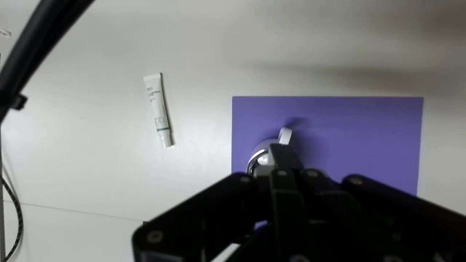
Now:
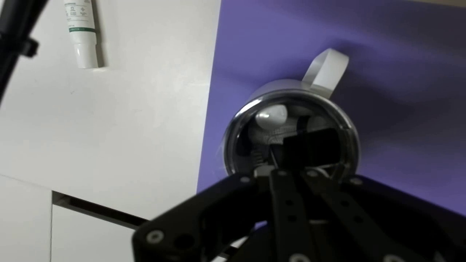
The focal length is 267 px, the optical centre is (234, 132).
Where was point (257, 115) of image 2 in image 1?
[258, 159]
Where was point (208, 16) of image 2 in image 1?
[226, 114]
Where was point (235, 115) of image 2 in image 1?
[248, 161]
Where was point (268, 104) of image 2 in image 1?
[261, 155]
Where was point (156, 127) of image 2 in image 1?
[204, 174]
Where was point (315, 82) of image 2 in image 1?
[279, 143]
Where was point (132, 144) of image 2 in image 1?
[191, 185]
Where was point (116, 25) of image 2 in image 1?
[179, 124]
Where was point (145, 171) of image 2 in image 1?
hidden
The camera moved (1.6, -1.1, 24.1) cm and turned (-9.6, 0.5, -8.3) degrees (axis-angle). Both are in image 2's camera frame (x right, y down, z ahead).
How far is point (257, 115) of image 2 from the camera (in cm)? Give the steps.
Match in image 1: (258, 159)
Lens distortion: small
Without the rotation = (258, 159) rotated by (9.6, -0.5, 8.3) degrees = (255, 117)
Disparity in x = 255 − 257 = -2 px, too small to triangulate
Depth ≈ 17.2 cm
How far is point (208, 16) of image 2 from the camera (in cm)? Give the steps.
Match in image 1: (226, 114)
Lens distortion: small
Without the rotation = (226, 114) rotated by (9.6, -0.5, 8.3) degrees = (229, 67)
Disparity in y = 67 − 16 = 51 px
Pixels from centre = 67 − 132 = -65 px
Depth = (focal length × move down − pixels from centre × move ahead) ÷ disparity = (267 × (-1.1) − (-65) × 24.1) ÷ 51 = (-293.7 − (-1566.5)) ÷ 51 = 1272.8 ÷ 51 = 25.0 cm
